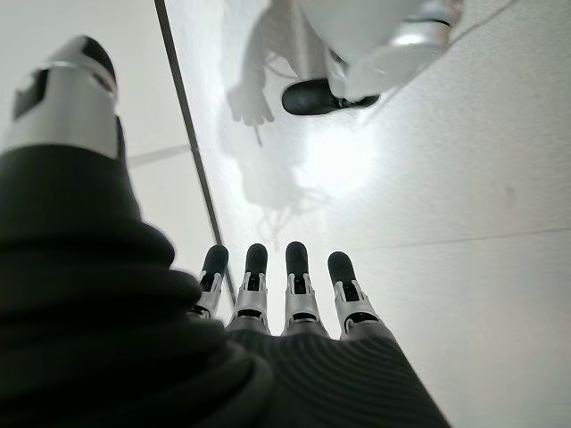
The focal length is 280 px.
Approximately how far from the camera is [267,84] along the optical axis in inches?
22.15

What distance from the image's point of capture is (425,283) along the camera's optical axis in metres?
0.651

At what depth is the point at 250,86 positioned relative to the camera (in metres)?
0.565

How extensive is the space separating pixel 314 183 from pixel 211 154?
0.235 m

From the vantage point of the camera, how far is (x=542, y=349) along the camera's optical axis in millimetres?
669

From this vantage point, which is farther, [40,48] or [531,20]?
[531,20]

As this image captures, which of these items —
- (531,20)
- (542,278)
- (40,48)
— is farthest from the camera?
(542,278)

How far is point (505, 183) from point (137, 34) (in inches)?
27.98

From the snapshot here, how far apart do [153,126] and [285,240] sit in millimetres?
377

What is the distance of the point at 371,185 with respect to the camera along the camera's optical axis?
1.986ft

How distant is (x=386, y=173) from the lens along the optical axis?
59.6 centimetres

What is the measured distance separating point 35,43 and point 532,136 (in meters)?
0.767

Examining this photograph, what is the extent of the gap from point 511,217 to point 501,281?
149mm

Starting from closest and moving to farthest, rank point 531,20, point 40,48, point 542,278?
point 40,48 < point 531,20 < point 542,278

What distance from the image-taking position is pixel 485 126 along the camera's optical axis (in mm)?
555

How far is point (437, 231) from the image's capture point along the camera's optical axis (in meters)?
0.619

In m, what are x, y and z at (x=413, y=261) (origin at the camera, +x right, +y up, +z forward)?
(0.330, -0.144, 0.641)

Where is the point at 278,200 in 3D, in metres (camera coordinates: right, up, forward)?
(0.028, -0.006, 0.630)

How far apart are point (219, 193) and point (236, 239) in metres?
0.117

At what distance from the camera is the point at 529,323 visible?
65.4 cm

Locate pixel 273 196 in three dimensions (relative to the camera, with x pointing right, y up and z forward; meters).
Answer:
(0.016, 0.002, 0.629)

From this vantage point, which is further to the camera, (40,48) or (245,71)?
(245,71)

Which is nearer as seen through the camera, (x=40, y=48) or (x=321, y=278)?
(x=40, y=48)
